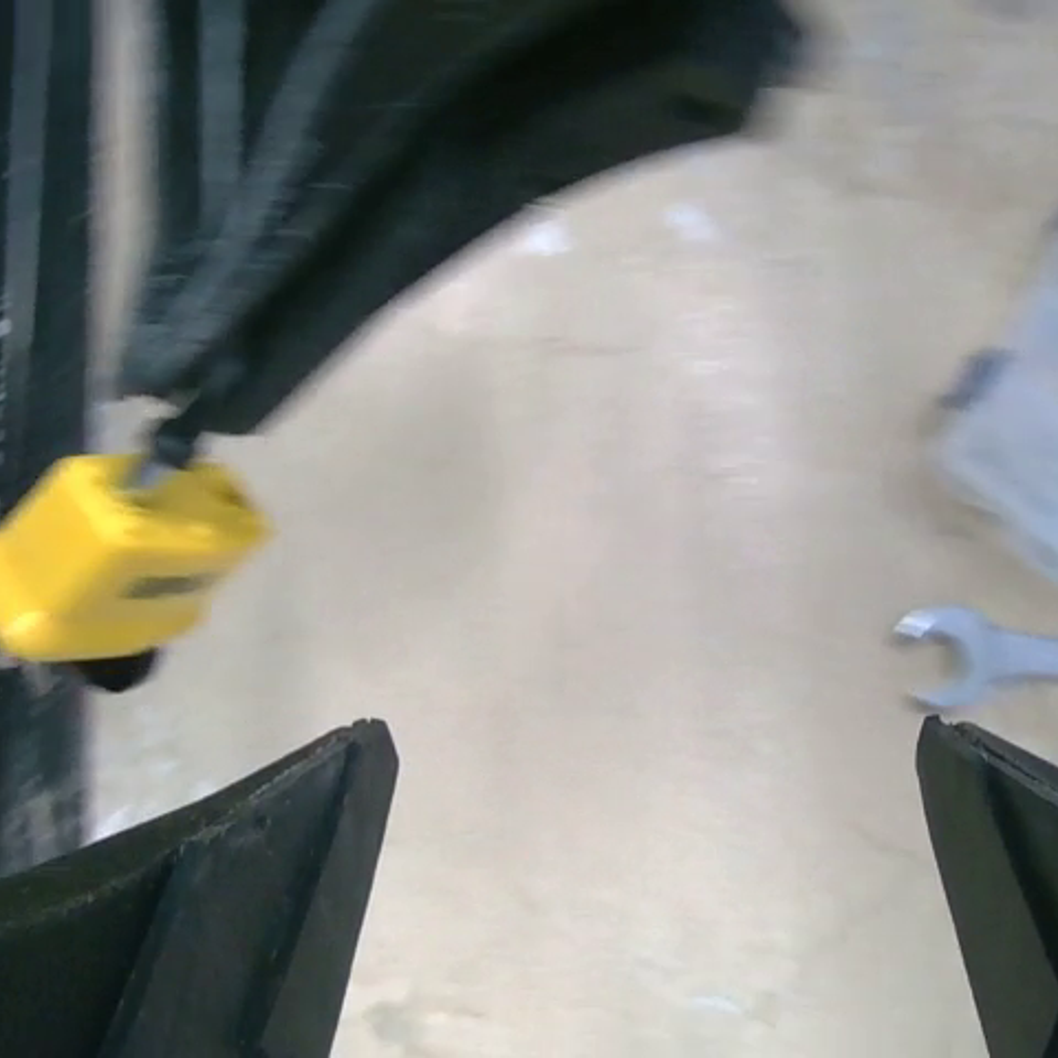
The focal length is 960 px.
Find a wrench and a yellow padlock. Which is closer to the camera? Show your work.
Wrench: pixel (1006, 655), depth ≈ 44.8 cm
Yellow padlock: pixel (84, 585), depth ≈ 17.9 cm
Comparison: 17.9 < 44.8
Answer: yellow padlock
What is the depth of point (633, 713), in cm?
40.6
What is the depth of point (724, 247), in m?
0.453
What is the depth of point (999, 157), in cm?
50.1
